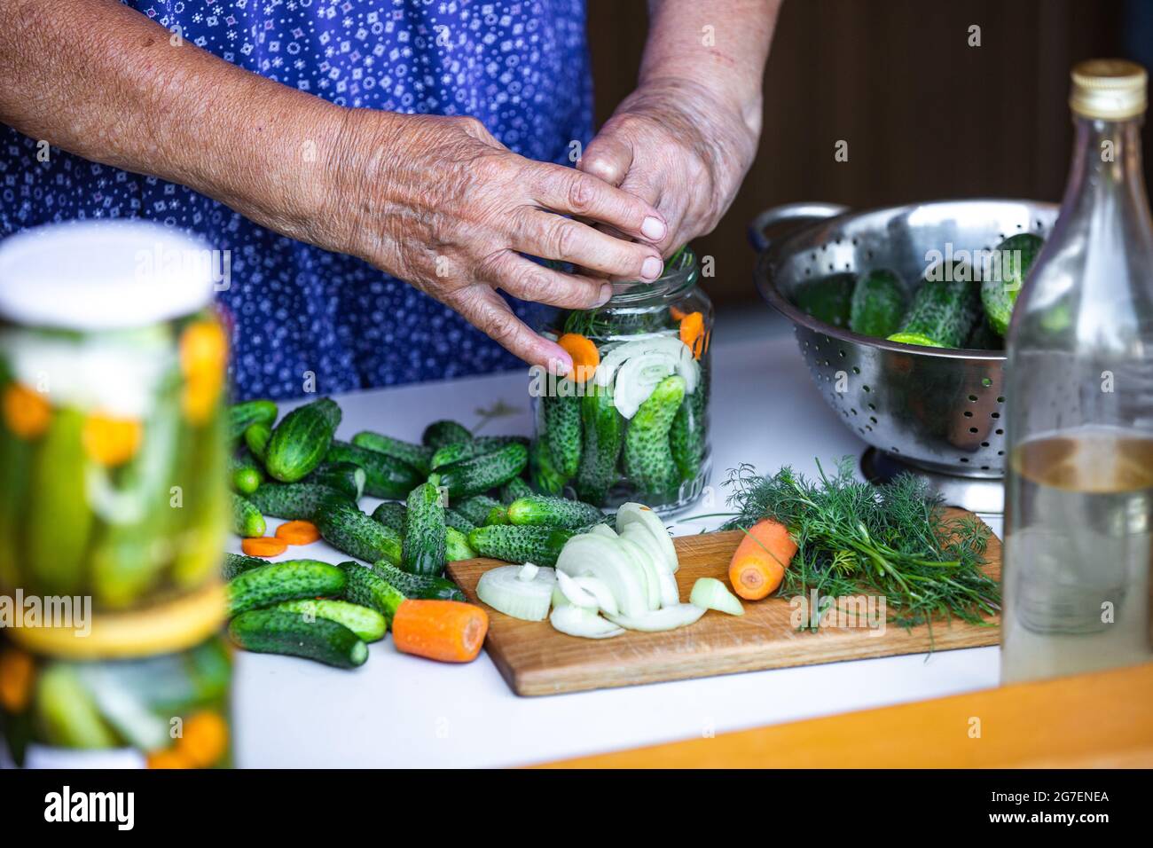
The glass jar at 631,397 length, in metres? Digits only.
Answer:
0.2
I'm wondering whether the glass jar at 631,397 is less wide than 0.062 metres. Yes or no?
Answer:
No.
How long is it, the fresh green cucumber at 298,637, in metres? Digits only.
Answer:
0.1
